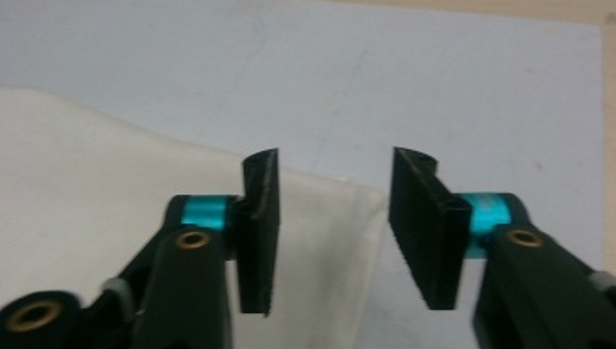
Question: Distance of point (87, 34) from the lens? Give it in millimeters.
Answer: 292

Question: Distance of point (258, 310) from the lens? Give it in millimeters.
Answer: 84

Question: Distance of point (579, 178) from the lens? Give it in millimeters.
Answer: 162

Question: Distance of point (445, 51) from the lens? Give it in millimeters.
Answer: 224

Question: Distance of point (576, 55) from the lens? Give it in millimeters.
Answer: 208

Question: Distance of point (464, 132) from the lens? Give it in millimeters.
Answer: 186

